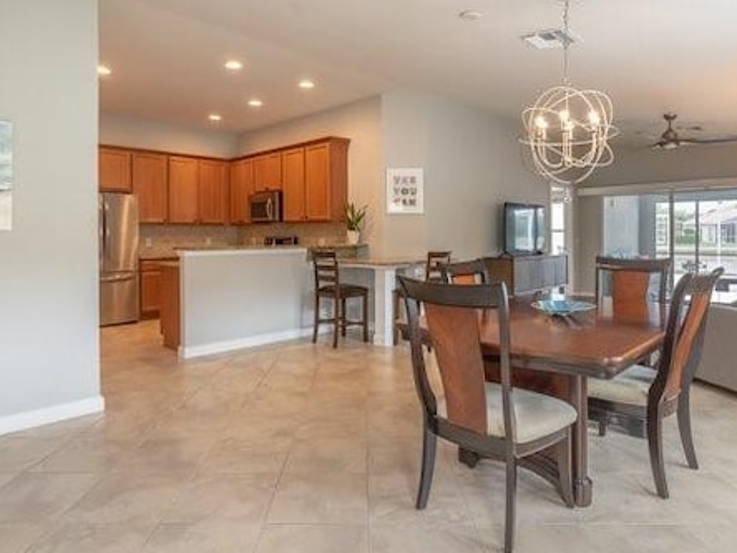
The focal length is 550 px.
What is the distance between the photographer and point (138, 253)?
24.2 feet

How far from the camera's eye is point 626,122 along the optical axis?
7368mm

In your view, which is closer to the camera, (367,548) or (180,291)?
(367,548)

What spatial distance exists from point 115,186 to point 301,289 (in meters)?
2.94

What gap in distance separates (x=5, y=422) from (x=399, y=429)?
2.28m

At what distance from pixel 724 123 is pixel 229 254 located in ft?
21.4

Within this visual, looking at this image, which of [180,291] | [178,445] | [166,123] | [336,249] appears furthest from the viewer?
[166,123]

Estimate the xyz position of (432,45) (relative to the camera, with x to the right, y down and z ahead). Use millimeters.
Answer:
(536, -1940, 4561)

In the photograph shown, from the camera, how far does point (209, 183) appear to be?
318 inches

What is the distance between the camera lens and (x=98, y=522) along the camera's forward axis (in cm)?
224

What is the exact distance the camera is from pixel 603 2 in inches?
142

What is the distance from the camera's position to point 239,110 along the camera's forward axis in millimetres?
6903

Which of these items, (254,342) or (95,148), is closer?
(95,148)

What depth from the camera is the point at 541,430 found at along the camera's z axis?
2135 millimetres

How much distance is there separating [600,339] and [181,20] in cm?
364

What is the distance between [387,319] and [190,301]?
1.97 metres

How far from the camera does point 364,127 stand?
21.1 ft

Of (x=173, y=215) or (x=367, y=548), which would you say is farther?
(x=173, y=215)

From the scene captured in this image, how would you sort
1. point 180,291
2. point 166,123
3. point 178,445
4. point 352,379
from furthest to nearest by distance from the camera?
point 166,123 > point 180,291 > point 352,379 > point 178,445

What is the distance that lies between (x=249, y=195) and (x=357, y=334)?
9.36 feet

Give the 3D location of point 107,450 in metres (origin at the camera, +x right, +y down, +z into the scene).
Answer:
(-1.40, 0.93, 2.99)

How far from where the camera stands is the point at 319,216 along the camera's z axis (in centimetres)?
673

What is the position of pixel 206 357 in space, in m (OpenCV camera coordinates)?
(-1.52, 0.76, 5.22)
